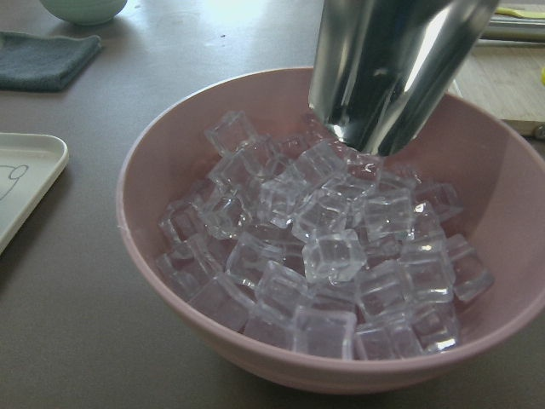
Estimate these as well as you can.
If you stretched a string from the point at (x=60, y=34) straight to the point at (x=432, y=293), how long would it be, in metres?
Looks like 0.581 metres.
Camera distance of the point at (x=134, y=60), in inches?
19.1 inches or so.
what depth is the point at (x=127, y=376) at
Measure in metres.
About 0.212 metres.
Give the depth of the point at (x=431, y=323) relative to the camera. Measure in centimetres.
Its depth is about 17.9 centimetres.
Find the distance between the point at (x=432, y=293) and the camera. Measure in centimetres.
About 19.0 centimetres.
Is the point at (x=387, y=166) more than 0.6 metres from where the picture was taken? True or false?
False.
